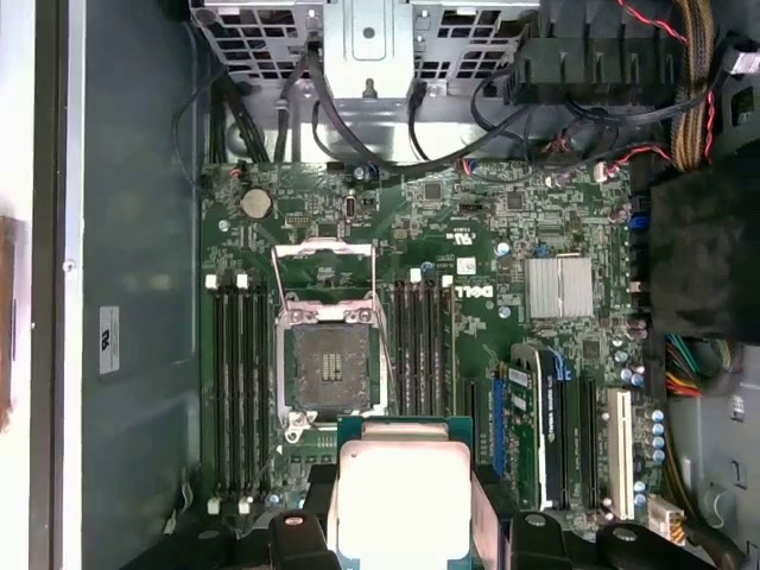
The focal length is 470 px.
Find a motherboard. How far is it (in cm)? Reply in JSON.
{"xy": [453, 291], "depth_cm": 31.5}
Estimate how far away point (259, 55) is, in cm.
30.5
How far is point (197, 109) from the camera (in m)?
0.324
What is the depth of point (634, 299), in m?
0.330
